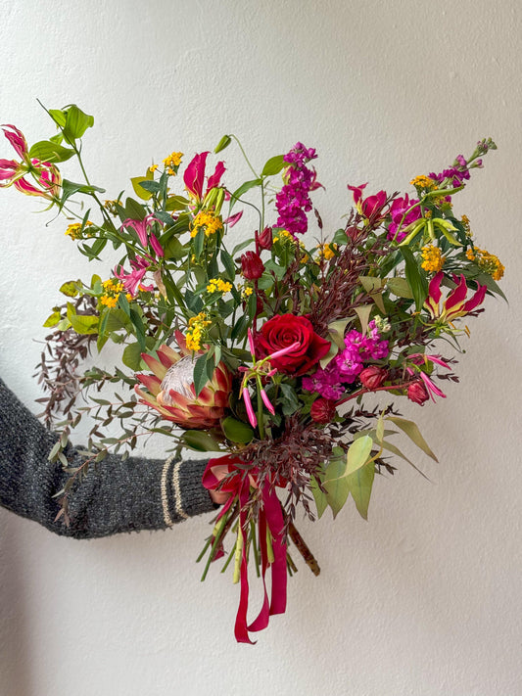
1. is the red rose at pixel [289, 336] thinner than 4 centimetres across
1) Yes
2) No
2)
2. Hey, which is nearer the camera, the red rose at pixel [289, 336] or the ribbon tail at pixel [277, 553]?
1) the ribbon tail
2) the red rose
2)
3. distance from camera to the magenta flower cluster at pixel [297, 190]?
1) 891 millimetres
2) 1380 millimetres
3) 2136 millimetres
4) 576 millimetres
2)
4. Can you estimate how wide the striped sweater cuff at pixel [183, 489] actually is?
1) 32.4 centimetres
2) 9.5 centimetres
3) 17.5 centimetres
2)
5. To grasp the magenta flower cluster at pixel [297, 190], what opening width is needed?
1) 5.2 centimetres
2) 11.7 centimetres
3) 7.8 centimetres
1)
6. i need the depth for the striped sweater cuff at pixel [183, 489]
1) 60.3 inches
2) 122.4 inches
1)
